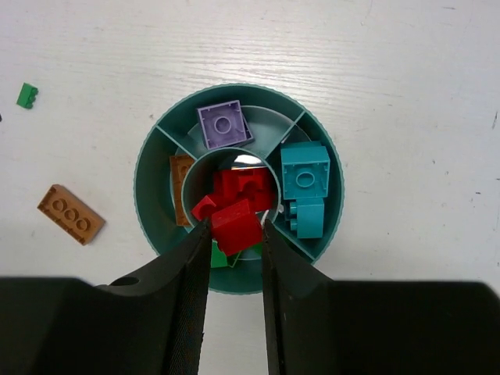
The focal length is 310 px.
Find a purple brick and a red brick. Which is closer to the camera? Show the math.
Purple brick: at (224, 125), depth ≈ 23.4 cm
Red brick: at (236, 225), depth ≈ 13.5 cm
Compare the depths: 13.5 < 23.4
Closer: red brick
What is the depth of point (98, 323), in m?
0.045
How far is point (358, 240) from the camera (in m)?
0.305
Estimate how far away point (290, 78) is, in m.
0.294
